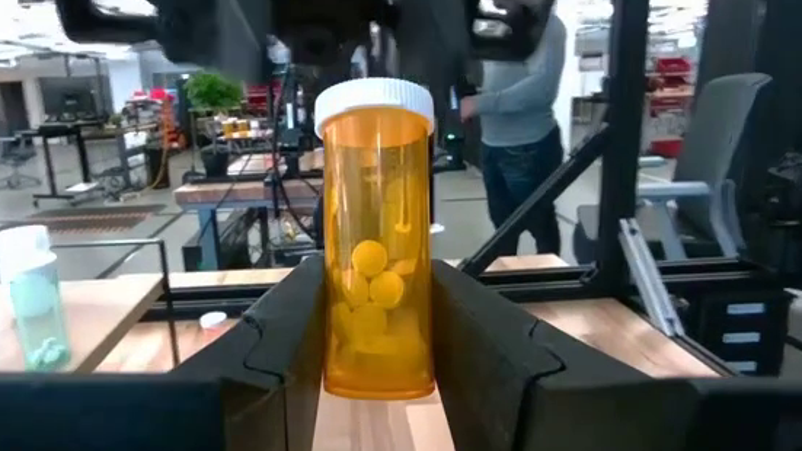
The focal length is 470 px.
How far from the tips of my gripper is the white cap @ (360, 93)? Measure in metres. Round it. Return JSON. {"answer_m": 0.04}
